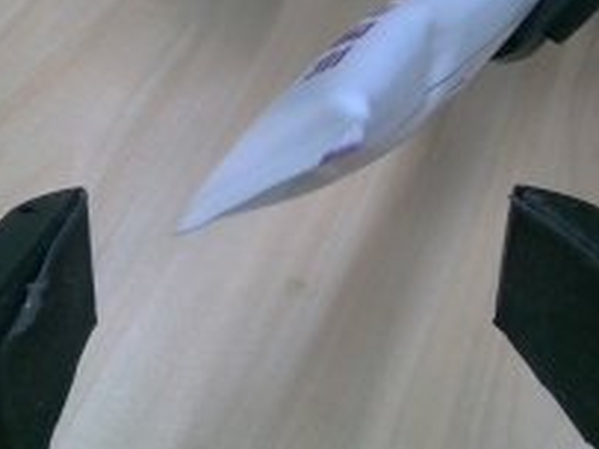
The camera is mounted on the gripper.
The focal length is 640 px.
The vector from the point at column 237, row 45 to the tube near column 376, row 69 has a length of 0.147 meters.
The tube near column 376, row 69 sits 0.104 meters from the camera.
The range from the camera to the point at column 237, row 45 is 0.240 meters.
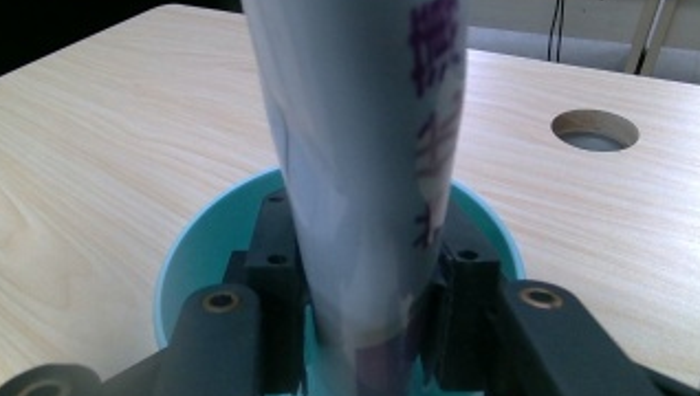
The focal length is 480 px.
The vector from the point at column 553, row 16 to the point at column 236, row 196 has a length of 1.426 meters.
The point at column 553, row 16 sits 1.338 meters from the camera.
The range from the camera to the point at column 27, row 75 is 0.493 meters.
